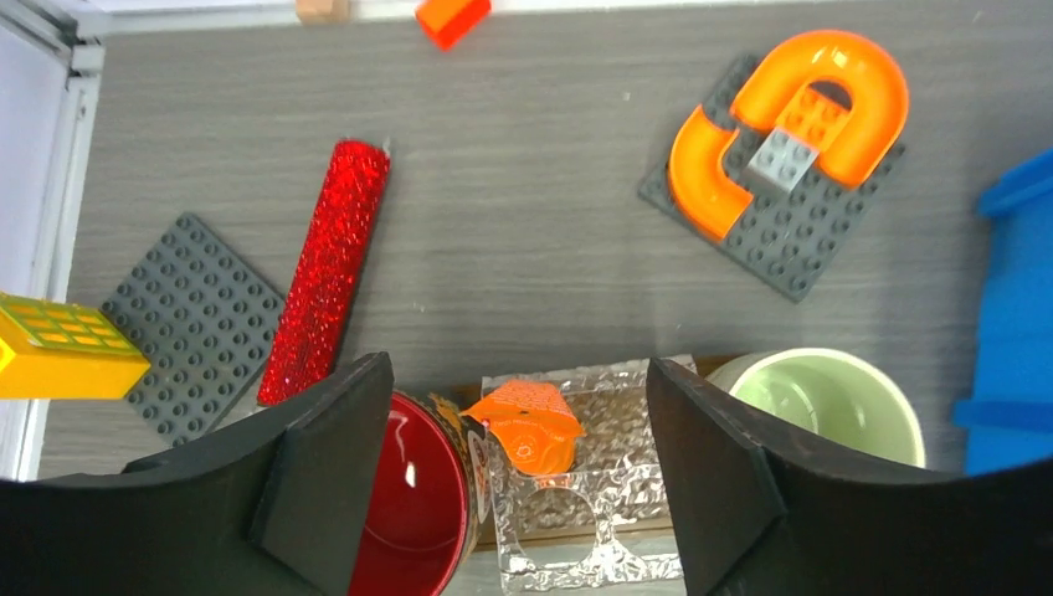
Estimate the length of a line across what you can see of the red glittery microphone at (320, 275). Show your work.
Physical span: about 3.8 cm
Edges: (297, 269), (355, 286)
Span in the image = sqrt((355 - 297)^2 + (286 - 269)^2) = 60 px
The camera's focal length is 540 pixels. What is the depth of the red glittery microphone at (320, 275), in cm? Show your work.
Distance = focal length * physical span / span in the image = 540 * 3.8 / 60 = 34.2 cm
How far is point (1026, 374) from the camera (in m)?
0.29
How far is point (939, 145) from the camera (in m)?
0.36
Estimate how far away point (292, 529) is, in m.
0.09
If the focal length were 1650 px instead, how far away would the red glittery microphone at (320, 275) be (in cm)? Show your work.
Distance = focal length * physical span / span in the image = 1650 * 3.8 / 60 = 104.5 cm
